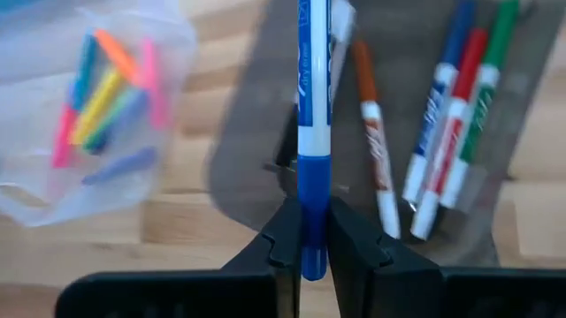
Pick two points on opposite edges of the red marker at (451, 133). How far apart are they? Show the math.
True size ≈ 13.8 cm
Edges: (420, 237), (484, 29)
Size in the image = sqrt((484 - 420)^2 + (237 - 29)^2) = 218 px
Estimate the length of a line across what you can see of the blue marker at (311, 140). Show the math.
True size ≈ 1.0 cm
Edges: (298, 140), (330, 140)
Size in the image = 330 - 298 = 32 px
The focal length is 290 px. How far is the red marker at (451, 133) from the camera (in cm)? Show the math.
Depth = focal length * true size / size in the image = 290 * 13.8 / 218 = 18.4 cm
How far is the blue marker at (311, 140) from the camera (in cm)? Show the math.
Depth = focal length * true size / size in the image = 290 * 1.0 / 32 = 9.1 cm
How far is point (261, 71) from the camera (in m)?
0.241
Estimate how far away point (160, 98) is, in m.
0.263
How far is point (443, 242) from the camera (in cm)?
18.3
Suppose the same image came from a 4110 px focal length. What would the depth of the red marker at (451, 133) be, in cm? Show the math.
Depth = focal length * true size / size in the image = 4110 * 13.8 / 218 = 260.2 cm
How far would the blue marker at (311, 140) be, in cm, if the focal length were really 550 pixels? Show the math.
Depth = focal length * true size / size in the image = 550 * 1.0 / 32 = 17.2 cm
